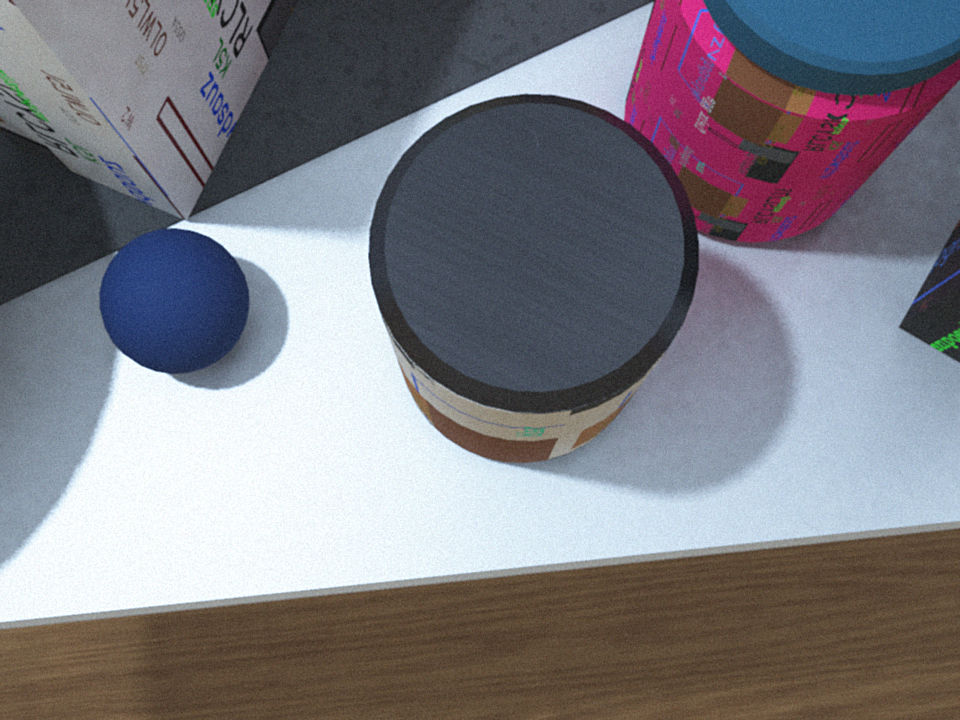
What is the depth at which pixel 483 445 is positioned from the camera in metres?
0.331

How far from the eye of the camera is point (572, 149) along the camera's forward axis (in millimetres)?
268

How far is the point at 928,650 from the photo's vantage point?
105.8cm

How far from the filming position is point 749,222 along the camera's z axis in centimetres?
35.4

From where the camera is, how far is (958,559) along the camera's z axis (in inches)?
42.25

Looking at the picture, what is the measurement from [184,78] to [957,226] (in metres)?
0.238

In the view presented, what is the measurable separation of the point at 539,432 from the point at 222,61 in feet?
0.495

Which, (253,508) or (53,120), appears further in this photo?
(253,508)

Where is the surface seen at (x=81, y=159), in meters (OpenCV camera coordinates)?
(-0.118, -0.060, 0.357)

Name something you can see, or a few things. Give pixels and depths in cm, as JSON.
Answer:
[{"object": "ball", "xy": [174, 301], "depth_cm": 33.2}]

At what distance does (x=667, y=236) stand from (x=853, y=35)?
5.8 cm

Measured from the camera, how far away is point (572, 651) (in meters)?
1.059

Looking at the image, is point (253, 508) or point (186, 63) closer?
point (186, 63)

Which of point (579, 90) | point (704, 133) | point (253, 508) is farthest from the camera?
point (579, 90)

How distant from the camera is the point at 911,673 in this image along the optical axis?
1.054 m

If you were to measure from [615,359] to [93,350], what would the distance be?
0.614ft

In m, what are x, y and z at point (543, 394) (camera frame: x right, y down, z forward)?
(0.014, 0.007, 0.258)

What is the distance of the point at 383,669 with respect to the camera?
1.056 metres
